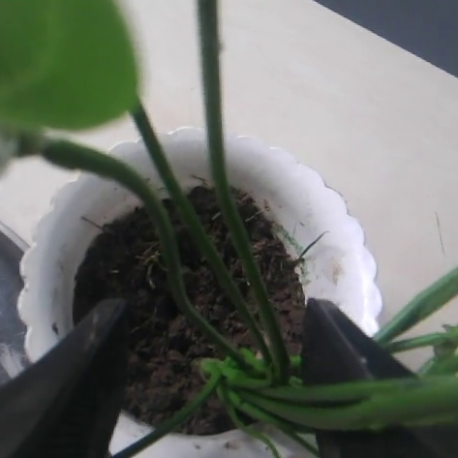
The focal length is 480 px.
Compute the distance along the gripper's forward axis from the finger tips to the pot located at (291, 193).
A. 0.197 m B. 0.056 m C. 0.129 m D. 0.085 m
D
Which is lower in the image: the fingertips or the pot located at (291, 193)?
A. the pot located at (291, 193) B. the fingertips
B
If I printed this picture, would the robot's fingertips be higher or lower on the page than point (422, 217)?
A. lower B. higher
A
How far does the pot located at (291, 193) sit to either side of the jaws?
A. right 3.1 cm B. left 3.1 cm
A
